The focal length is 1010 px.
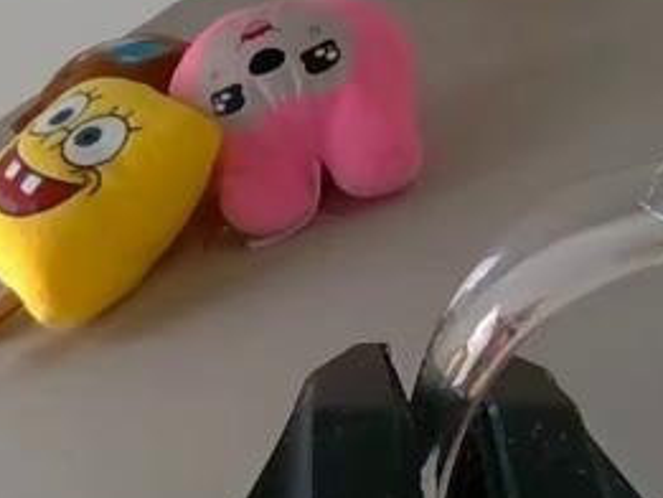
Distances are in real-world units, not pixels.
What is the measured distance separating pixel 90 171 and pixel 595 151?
16.5 centimetres

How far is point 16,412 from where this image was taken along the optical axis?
0.31 meters

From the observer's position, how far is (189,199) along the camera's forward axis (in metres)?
0.34

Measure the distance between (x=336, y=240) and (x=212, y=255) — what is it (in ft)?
0.15

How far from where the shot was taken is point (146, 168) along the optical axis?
0.33 m

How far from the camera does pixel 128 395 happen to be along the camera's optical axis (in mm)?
303

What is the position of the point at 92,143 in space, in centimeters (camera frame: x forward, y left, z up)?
(33.2, 7.9, 3.5)

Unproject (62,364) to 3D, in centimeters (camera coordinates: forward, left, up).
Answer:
(32.7, 8.9, -3.8)

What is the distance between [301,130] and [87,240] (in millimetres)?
79

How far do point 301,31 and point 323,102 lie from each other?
1.11 inches

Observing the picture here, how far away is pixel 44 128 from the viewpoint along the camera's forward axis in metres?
0.34

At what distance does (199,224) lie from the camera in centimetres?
37.3

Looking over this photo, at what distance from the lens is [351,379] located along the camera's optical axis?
0.08 metres

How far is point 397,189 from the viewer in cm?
35.1

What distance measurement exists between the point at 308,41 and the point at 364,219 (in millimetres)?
64

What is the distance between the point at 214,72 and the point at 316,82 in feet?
0.13

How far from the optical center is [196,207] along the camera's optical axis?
14.21 inches

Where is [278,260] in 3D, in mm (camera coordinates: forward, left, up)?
(338, 18, -4)
